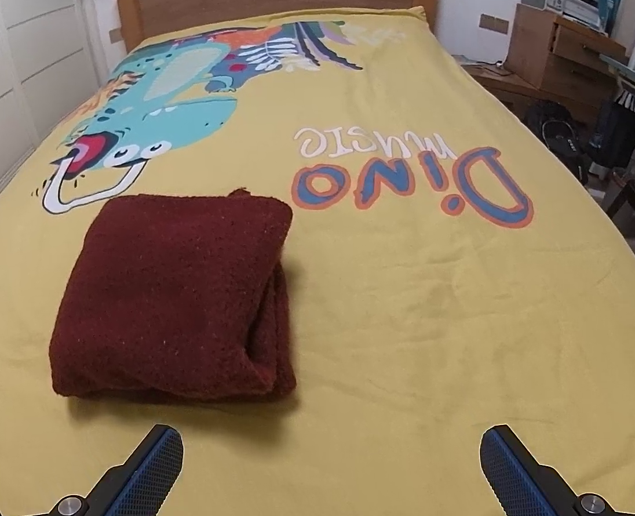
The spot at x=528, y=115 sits 1.363 meters from the camera.
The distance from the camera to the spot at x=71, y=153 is 0.673 meters.
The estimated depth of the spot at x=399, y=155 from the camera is 0.555 meters.
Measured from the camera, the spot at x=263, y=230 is 0.312 meters away.
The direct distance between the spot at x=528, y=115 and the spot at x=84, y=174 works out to 1.689 meters.
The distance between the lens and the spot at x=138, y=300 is 0.284 meters.
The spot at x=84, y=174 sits 0.603 meters from the camera.
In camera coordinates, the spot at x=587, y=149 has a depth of 1.279 meters.
